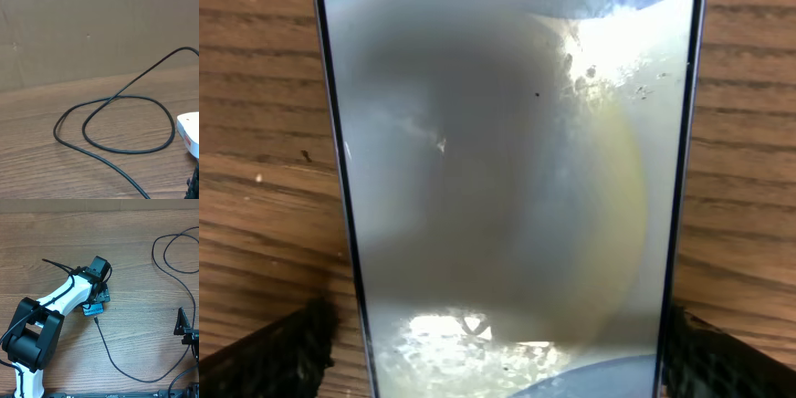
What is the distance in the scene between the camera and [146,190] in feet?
0.999

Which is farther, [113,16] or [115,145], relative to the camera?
[113,16]

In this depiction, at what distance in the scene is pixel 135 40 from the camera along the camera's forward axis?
60.3 centimetres

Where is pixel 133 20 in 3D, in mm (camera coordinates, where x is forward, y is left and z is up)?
(580, -83, 195)

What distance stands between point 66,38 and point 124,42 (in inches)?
5.82

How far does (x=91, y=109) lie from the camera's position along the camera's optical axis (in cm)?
49.1

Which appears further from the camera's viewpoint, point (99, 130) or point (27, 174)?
point (99, 130)

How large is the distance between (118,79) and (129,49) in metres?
0.085

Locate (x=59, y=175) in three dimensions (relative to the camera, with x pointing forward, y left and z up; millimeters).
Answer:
(340, 59, -110)

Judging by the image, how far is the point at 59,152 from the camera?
1.252 feet

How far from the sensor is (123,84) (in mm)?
574

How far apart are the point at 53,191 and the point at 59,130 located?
0.447 ft

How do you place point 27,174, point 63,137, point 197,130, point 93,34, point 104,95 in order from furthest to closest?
point 93,34, point 104,95, point 63,137, point 27,174, point 197,130

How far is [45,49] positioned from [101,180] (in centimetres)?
38.7

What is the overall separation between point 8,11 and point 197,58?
499 millimetres

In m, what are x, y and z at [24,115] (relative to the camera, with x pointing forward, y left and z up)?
(0.501, 0.165, -0.034)

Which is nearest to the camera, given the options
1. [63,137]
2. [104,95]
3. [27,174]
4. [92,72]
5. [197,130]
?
[197,130]

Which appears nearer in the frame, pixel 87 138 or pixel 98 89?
pixel 87 138

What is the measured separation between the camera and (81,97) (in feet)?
1.776

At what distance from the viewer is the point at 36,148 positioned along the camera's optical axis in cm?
39.9

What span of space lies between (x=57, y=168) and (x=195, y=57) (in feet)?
1.564

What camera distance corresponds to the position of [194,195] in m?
0.098

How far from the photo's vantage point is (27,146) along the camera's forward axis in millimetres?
403
